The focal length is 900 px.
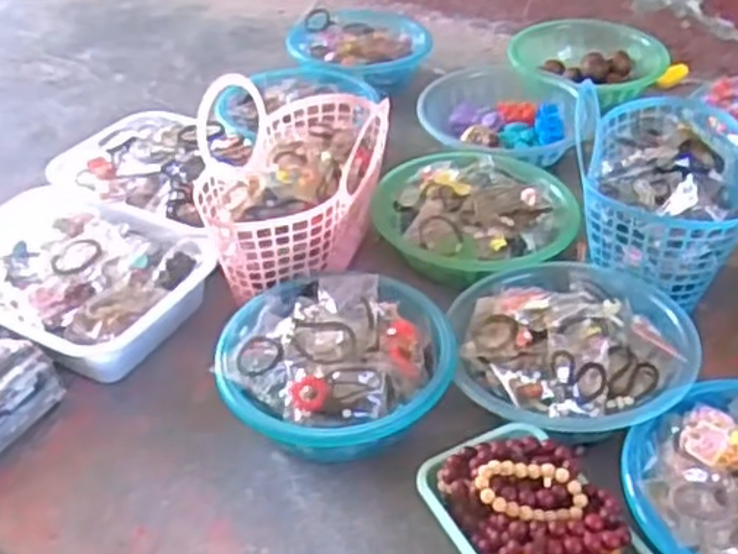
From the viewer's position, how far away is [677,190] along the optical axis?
0.919 m

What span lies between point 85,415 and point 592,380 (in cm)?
49.8

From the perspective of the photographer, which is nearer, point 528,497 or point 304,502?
point 528,497

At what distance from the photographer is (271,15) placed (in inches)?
65.96

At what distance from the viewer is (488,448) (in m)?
0.765

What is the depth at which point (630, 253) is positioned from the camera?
92.3 cm

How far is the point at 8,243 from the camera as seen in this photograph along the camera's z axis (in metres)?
0.985

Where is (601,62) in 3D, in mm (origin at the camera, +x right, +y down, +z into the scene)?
(367, -339, 1407)

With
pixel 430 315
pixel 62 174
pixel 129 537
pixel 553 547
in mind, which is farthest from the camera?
pixel 62 174

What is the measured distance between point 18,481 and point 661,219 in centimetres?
66.6

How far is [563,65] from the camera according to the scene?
1433 millimetres

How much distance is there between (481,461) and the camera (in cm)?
75.2

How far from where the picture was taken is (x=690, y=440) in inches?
29.75

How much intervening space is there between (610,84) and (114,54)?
821 millimetres

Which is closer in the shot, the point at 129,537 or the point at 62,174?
the point at 129,537

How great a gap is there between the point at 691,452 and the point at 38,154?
0.966 metres

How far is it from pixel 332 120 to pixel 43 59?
27.45 inches

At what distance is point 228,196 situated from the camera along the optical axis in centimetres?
95.8

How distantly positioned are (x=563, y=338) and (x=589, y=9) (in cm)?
85.8

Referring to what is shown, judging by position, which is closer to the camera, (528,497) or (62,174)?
(528,497)

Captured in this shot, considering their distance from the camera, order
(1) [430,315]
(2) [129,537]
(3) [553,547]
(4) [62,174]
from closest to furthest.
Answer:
1. (3) [553,547]
2. (2) [129,537]
3. (1) [430,315]
4. (4) [62,174]

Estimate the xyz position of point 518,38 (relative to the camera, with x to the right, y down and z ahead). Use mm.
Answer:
(239, -383, 1434)

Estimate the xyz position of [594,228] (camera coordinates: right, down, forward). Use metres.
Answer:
(0.240, -0.051, 0.951)
